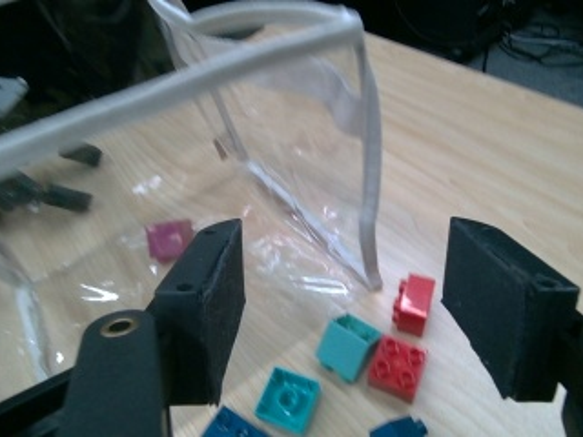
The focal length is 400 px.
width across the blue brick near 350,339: 31 millimetres
